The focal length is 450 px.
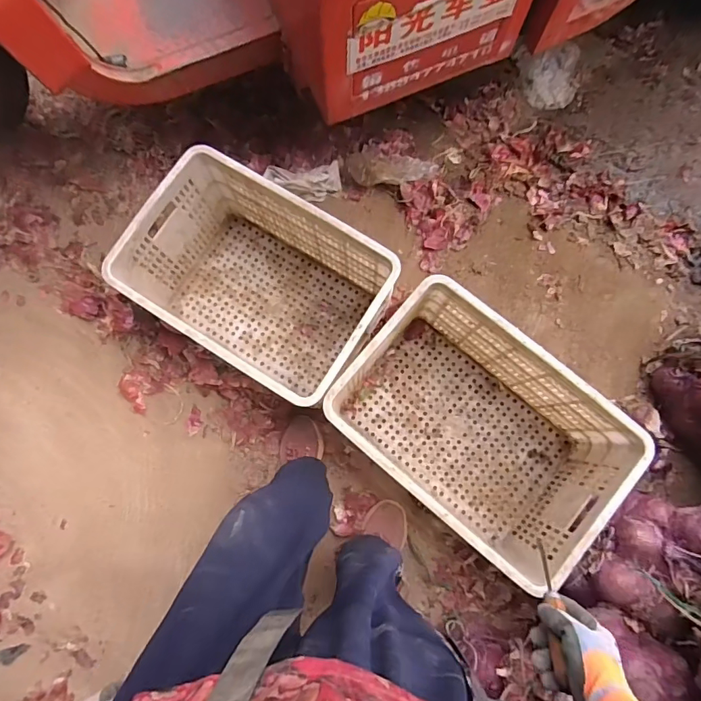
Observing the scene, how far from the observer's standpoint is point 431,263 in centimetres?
116.2

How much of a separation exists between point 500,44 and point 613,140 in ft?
1.67

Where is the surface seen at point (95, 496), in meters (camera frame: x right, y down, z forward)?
(-0.627, 0.358, 1.111)

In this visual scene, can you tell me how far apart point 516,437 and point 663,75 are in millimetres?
1086

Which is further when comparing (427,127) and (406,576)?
(427,127)

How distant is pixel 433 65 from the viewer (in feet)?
2.94

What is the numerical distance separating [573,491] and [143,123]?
1401 millimetres

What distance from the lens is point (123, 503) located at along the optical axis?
110.7 centimetres

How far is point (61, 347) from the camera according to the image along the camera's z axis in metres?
1.17

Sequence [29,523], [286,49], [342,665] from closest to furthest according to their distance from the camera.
[342,665] → [286,49] → [29,523]

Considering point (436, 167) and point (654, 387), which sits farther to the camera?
point (436, 167)

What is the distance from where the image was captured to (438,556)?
1054 millimetres

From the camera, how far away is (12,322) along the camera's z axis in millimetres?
1184

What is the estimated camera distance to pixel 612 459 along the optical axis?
2.895ft

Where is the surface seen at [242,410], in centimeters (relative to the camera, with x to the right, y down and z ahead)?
(-26.6, 14.9, 111.1)

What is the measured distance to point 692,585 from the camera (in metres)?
0.70

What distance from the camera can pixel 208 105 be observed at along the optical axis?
3.954ft

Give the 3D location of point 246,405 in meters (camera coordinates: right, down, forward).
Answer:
(-0.256, 0.135, 1.109)

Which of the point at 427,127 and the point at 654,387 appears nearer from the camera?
the point at 654,387

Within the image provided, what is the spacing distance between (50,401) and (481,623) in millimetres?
1151

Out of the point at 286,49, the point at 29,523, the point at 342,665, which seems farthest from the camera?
the point at 29,523

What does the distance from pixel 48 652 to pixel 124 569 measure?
239 millimetres

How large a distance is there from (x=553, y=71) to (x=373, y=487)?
1.22 m
